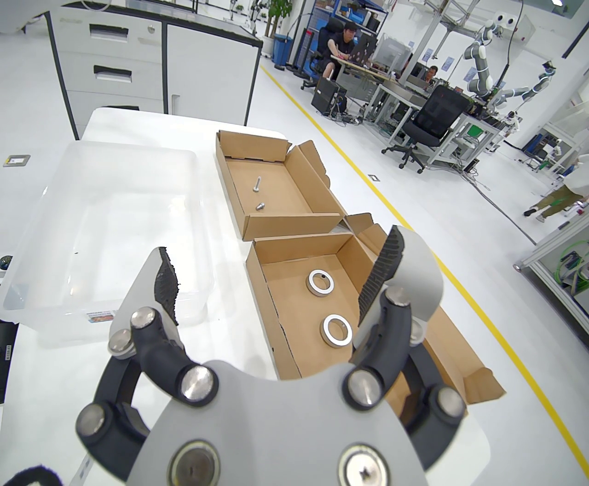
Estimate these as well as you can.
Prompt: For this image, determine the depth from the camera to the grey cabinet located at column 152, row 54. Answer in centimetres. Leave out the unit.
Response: 79.7

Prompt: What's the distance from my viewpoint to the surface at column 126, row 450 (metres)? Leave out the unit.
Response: 0.053

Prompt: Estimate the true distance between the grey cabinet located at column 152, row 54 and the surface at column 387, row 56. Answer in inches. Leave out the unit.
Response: 179.1

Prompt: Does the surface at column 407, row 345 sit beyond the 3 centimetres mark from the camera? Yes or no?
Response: Yes.

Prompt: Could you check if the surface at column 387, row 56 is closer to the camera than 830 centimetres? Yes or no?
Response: Yes.

